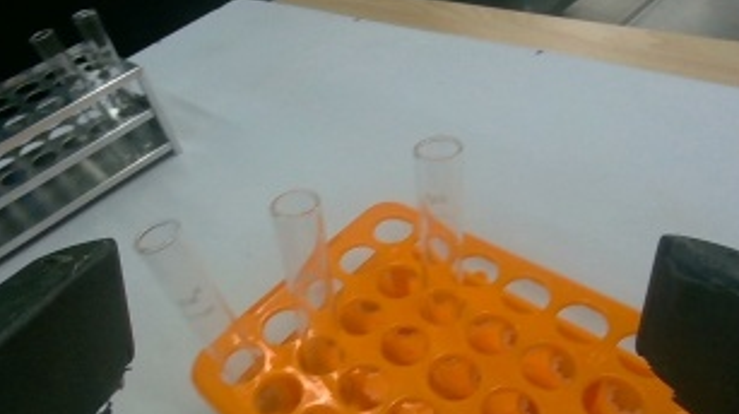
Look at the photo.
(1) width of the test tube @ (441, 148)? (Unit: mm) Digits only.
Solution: 14
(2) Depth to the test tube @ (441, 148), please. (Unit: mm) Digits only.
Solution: 163
